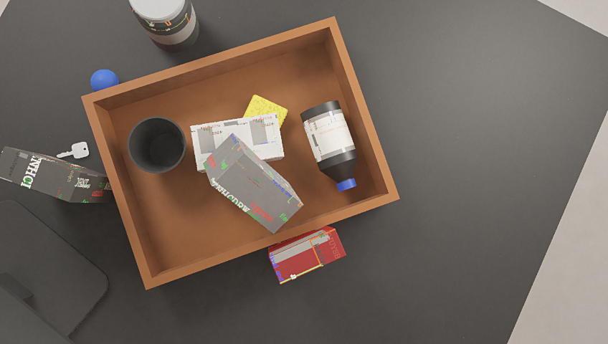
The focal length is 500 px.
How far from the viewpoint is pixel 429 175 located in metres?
0.84

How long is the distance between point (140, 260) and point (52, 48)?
0.38m

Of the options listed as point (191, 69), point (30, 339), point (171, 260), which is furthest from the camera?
point (171, 260)

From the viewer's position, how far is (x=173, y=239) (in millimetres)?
802

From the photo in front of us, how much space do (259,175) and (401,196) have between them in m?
0.28

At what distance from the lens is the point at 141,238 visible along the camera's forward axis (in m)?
0.74

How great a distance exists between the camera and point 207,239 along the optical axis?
0.81 meters

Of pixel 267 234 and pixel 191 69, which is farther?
pixel 267 234

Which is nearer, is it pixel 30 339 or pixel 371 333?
pixel 30 339

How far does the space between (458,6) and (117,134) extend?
617 millimetres

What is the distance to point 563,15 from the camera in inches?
34.79

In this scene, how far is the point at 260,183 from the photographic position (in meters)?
0.67

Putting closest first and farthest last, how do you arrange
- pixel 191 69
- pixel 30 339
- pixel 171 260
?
pixel 30 339 < pixel 191 69 < pixel 171 260

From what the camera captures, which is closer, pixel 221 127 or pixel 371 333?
pixel 221 127

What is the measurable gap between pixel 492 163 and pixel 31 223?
759 millimetres

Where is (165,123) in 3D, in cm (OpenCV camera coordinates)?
(-21.1, -7.4, 75.8)

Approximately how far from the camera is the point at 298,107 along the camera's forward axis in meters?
0.83

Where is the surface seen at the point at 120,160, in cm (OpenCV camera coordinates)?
(-28.7, -1.9, 78.2)

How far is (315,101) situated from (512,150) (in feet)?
1.15

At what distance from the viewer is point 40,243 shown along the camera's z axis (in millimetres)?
779

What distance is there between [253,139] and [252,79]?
5.95 inches

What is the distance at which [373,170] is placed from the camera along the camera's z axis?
805 millimetres

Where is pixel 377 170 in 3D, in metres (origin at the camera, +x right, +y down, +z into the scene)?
(0.115, -0.002, 0.784)
